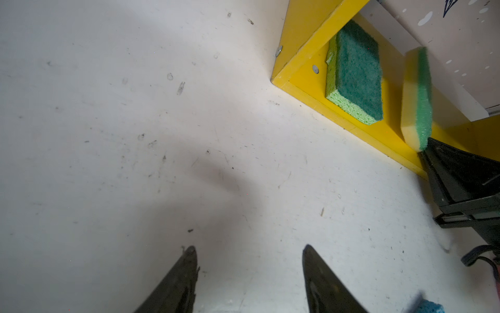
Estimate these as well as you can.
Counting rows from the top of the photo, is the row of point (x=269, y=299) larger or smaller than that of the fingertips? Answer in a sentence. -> The row number is larger for point (x=269, y=299).
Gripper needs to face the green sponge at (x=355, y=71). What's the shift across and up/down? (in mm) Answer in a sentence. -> Move 115 mm to the right and 76 mm up to align with the green sponge at (x=355, y=71).
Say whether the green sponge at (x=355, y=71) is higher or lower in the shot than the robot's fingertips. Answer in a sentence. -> In the shot, the green sponge at (x=355, y=71) appears higher than the robot's fingertips.
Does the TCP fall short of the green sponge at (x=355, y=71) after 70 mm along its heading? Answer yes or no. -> Yes.
